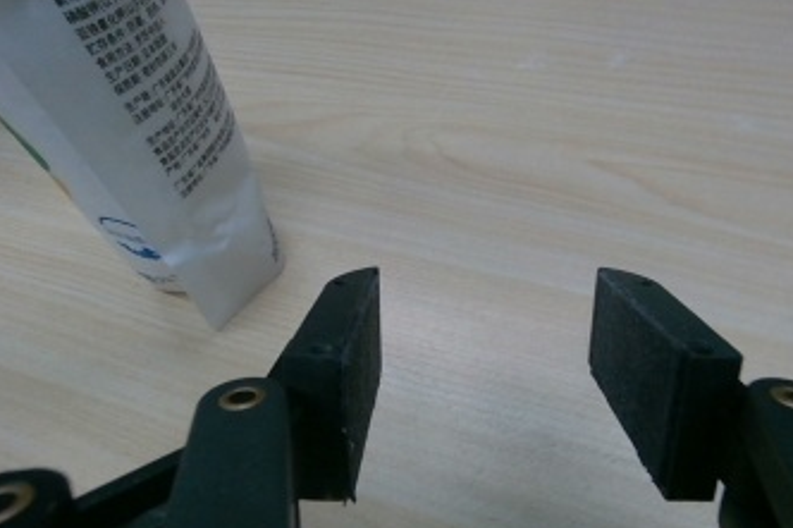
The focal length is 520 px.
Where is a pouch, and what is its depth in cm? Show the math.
Position in the image: (142, 132)
Edges: (55, 180), (204, 45)
Apparent span = √((204 - 55)² + (180 - 45)²) = 201 px
Actual span ≈ 5.0 cm
Distance = focal length × actual span / apparent span = 520 × 5.0 / 201 = 12.9 cm
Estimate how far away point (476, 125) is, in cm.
23.1
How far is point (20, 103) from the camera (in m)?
0.10
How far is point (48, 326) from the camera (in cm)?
17.5
